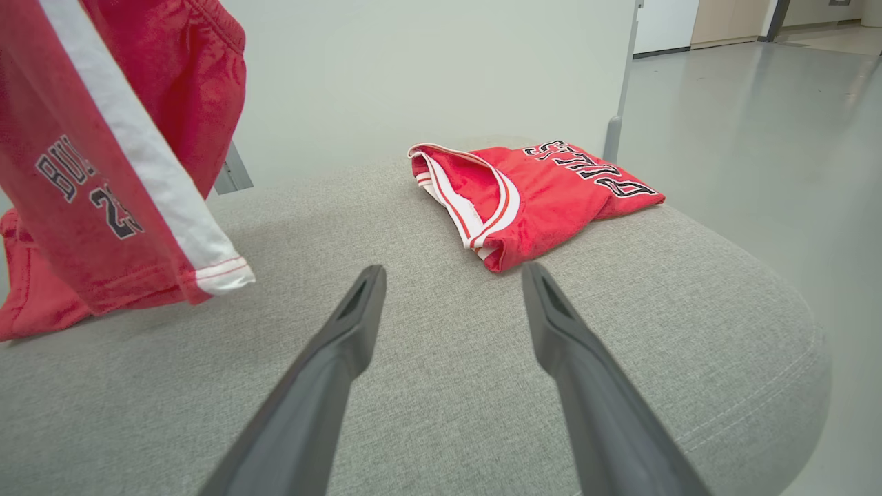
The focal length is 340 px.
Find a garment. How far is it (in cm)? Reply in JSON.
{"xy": [521, 197], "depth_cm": 31.0}
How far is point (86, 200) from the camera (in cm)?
18.2
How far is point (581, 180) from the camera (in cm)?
33.1
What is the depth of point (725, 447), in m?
0.179
